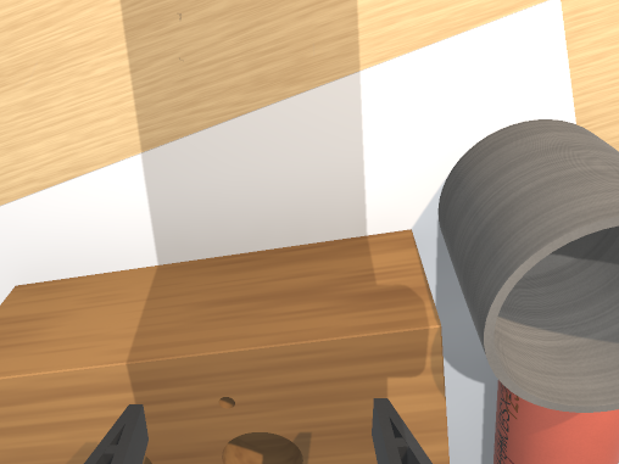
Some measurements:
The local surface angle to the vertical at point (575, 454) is 83 degrees.
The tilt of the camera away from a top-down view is 30 degrees.
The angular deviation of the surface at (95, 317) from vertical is 0 degrees.
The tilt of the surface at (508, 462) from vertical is 23 degrees.
